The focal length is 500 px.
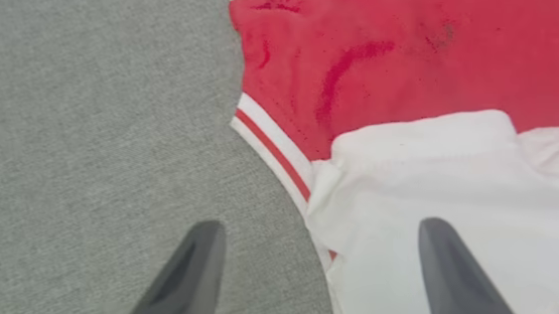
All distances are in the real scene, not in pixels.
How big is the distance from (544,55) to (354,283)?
0.138 metres

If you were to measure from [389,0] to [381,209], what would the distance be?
107mm

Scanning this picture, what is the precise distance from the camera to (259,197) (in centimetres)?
21.3

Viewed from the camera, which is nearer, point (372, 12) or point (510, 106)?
point (510, 106)

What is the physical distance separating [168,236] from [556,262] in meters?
0.156

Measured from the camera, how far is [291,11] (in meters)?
0.235

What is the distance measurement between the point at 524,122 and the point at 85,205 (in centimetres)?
19.5

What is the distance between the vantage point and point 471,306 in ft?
0.247

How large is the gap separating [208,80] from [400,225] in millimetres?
114

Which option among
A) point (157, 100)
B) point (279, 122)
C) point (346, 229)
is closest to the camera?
point (346, 229)

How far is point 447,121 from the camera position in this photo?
0.626 feet

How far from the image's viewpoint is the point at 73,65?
0.258m

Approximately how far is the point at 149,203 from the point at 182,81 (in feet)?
0.202

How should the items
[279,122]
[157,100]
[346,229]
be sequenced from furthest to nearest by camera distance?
[157,100], [279,122], [346,229]

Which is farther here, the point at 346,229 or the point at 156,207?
the point at 156,207

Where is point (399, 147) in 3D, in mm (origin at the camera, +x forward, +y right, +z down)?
(190, 47, -4)

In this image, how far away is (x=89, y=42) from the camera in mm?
263

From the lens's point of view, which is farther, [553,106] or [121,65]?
[121,65]

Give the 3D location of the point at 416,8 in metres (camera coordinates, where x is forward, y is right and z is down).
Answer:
(0.235, 0.066, -0.071)

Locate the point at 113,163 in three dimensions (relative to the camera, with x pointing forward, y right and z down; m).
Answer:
(0.230, -0.073, 0.003)

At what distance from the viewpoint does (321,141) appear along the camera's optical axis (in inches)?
8.34

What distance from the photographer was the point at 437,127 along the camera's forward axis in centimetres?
19.0

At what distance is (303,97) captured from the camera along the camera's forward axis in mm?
217
